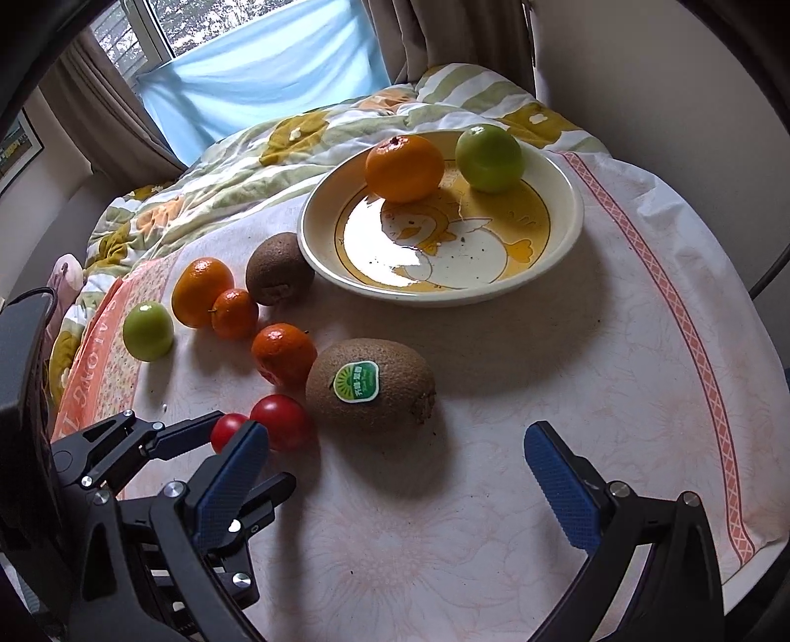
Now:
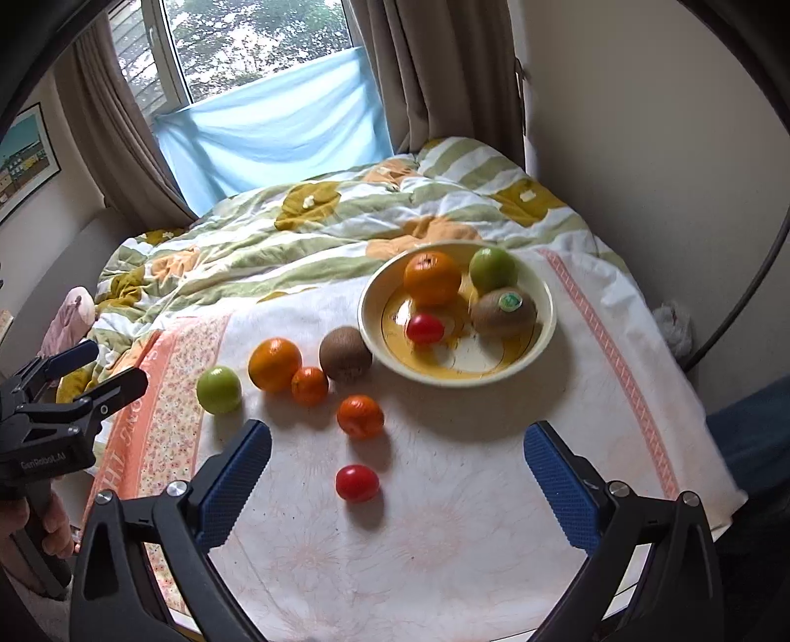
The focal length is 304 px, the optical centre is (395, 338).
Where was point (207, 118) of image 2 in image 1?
[191, 69]
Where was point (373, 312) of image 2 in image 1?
[324, 217]
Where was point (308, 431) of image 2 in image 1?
[232, 376]
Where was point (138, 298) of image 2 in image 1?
[125, 254]
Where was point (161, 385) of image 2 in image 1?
[114, 335]
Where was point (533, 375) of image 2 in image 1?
[553, 295]
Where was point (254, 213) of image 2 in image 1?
[240, 153]
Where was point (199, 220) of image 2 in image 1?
[188, 170]
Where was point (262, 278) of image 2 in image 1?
[243, 215]
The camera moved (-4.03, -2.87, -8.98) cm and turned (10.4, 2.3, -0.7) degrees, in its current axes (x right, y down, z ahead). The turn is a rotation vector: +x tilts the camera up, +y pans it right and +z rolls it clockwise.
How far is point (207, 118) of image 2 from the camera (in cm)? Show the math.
In image 1: (191, 69)
Lens distortion: too large to triangulate
Depth by eye ≈ 97.3 cm
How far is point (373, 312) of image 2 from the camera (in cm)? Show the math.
In image 1: (324, 217)
Lens distortion: too large to triangulate
Depth by eye ≈ 31.9 cm
